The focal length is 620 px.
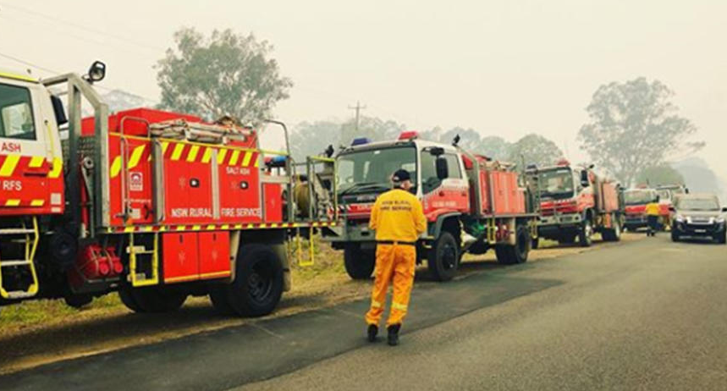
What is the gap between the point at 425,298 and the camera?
984 centimetres

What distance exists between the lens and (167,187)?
711 centimetres

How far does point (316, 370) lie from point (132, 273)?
2550mm

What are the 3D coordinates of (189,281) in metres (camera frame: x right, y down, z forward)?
(-2.15, 1.06, 7.56)

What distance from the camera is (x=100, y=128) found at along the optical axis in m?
6.48

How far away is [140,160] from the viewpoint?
22.8 ft

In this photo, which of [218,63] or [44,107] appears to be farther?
[218,63]

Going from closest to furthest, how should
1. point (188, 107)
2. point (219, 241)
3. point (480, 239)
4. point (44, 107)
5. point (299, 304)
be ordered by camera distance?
point (44, 107), point (219, 241), point (299, 304), point (480, 239), point (188, 107)

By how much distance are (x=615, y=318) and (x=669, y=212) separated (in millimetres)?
24634

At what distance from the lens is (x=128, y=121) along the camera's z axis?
701cm

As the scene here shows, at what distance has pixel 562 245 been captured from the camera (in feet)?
75.7

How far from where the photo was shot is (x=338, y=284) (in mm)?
12038

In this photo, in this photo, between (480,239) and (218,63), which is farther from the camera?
(218,63)

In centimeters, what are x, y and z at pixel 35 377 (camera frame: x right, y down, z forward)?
(-288, 160, 537)

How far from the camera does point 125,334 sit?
24.2 ft

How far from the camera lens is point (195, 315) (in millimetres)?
8713

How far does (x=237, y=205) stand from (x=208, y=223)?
1.79 ft

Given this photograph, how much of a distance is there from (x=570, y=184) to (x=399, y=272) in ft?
50.1

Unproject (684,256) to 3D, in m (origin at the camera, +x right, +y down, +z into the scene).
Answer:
(8.46, 1.62, 16.39)

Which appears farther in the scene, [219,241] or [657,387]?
[219,241]

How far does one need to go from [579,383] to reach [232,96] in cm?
4490

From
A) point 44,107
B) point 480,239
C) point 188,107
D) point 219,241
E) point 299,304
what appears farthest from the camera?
point 188,107

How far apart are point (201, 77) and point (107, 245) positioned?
1608 inches
